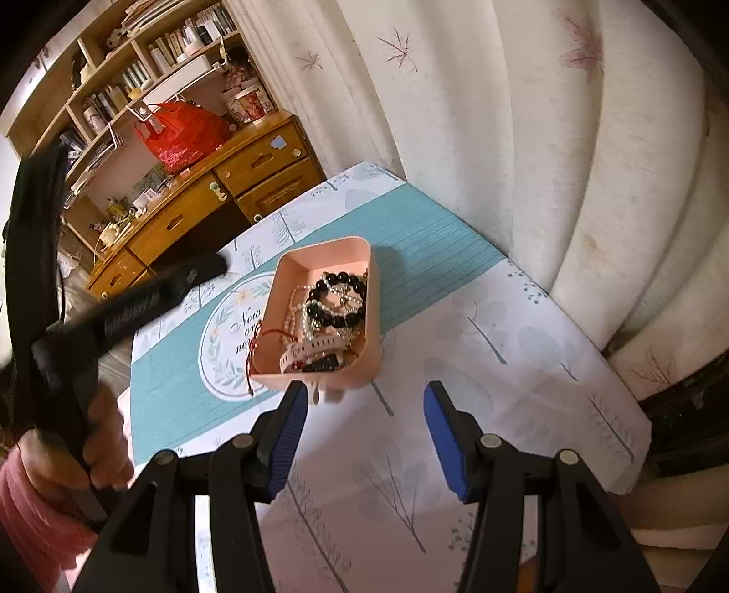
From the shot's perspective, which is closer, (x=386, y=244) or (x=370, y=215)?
(x=386, y=244)

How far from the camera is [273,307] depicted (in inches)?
12.78

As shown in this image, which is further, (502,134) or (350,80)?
(350,80)

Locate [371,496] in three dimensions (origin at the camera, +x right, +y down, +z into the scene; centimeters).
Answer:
(0.5, 16.7, 21.8)

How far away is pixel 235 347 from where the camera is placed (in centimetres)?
36.2

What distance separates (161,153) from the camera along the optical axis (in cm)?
76.1

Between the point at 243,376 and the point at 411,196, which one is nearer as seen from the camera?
the point at 243,376

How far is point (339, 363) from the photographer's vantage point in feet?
0.920

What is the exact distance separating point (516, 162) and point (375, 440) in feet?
0.991

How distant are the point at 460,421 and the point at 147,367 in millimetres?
562

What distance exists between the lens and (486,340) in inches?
10.40

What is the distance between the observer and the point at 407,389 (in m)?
0.264

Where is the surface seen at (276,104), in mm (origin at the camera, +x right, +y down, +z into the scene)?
(-389, -916, 917)

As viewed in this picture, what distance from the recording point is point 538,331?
249 mm

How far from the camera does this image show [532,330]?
0.252 m

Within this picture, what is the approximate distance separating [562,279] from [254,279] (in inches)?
16.85

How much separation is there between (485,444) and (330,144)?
2.504 ft
